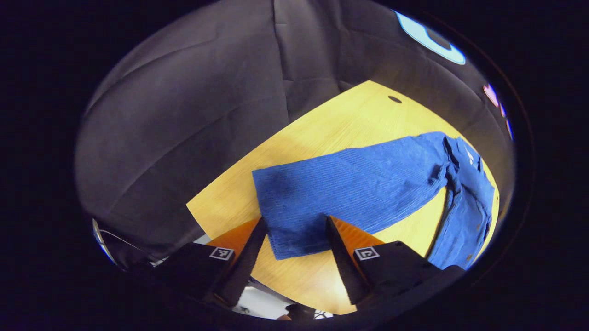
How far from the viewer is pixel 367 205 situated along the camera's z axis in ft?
0.507

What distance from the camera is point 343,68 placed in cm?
43.5

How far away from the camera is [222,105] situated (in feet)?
1.287

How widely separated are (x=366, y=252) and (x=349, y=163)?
0.142 meters

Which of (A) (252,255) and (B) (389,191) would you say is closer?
(A) (252,255)

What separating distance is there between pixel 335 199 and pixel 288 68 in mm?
533

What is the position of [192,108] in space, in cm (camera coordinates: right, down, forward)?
(-31.0, -21.1, 33.1)

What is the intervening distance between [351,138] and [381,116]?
0.427ft

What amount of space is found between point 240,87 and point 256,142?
0.839 ft

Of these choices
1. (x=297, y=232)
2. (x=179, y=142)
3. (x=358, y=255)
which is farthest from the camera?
(x=179, y=142)

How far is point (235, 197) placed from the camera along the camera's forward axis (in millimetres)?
168

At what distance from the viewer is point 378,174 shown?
0.179 m

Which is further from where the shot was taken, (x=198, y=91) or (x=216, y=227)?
(x=198, y=91)

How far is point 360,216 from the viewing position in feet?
0.481

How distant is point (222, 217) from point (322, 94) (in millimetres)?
627

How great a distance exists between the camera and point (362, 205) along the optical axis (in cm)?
15.5

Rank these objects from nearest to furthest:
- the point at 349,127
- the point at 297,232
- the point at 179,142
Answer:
the point at 297,232
the point at 349,127
the point at 179,142

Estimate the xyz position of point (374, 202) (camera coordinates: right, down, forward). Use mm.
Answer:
(97, 46, 156)

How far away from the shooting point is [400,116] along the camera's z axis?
273 mm

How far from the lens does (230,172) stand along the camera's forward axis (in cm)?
19.0

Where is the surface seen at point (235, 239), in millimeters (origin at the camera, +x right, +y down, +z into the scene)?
(-46, 62, 96)

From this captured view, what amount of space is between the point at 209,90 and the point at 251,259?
479mm

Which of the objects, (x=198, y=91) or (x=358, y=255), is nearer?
(x=358, y=255)
